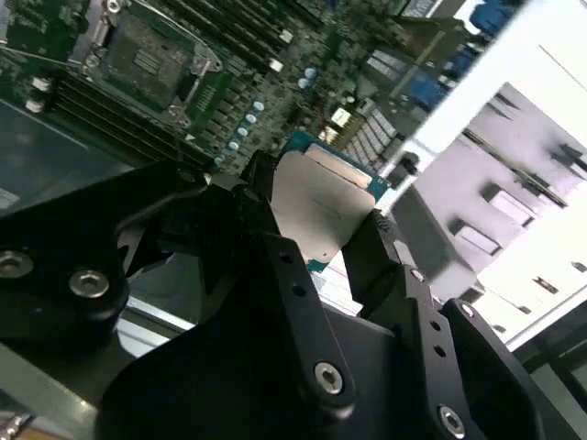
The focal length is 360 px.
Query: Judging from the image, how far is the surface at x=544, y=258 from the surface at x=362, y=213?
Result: roughly 14.4 inches
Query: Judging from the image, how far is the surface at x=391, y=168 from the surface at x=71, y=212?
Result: roughly 5.5 inches
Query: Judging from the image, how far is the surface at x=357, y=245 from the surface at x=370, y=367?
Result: roughly 3.0 inches
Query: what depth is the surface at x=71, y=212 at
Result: roughly 3.0 inches
